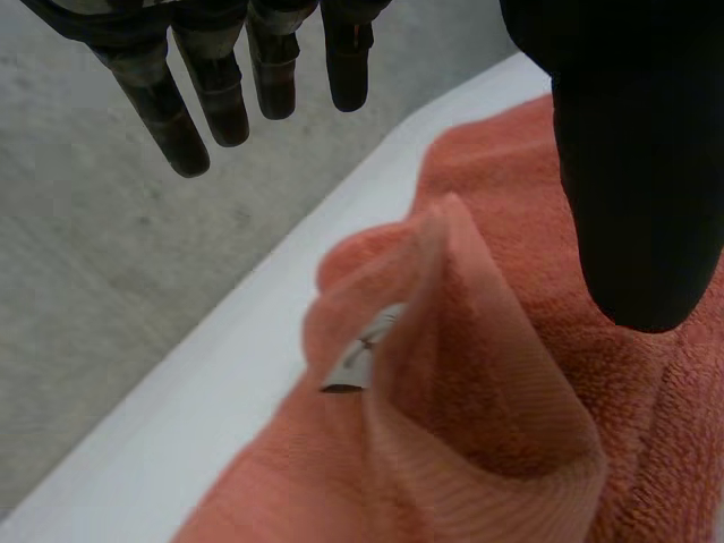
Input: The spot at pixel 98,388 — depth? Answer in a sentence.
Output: It's about 21.2 in away.
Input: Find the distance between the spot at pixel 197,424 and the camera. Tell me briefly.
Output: Approximately 13.7 in.
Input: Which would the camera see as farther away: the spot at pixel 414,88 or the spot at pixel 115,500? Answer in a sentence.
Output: I'd go with the spot at pixel 414,88.
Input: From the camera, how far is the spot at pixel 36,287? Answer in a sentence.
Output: The depth is 20.2 in.
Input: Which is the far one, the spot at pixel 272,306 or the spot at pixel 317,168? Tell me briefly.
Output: Probably the spot at pixel 317,168.
